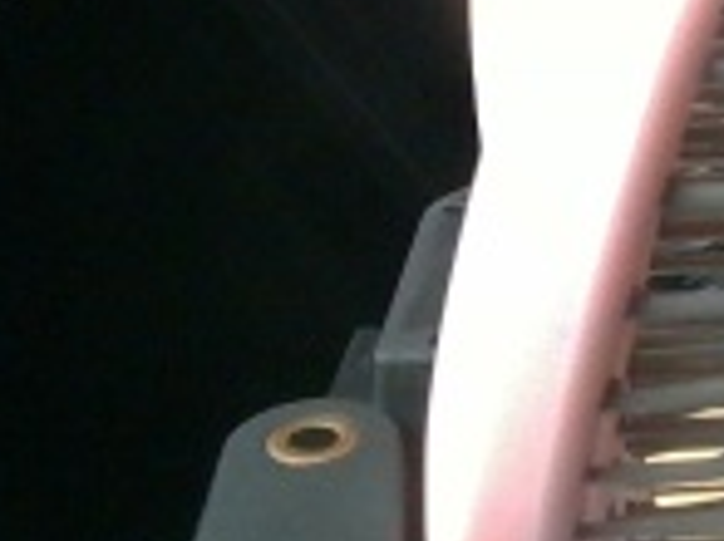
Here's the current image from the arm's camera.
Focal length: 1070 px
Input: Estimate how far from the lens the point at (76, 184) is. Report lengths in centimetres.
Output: About 137.1 centimetres.
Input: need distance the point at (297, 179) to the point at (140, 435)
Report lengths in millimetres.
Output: Just about 418 millimetres.
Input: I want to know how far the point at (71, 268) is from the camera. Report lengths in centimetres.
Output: That's 135.6 centimetres.
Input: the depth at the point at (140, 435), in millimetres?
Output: Depth: 1394 millimetres.
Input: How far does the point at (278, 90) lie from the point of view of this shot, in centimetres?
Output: I'd say 155.9 centimetres.
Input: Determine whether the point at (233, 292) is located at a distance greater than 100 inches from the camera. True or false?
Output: false
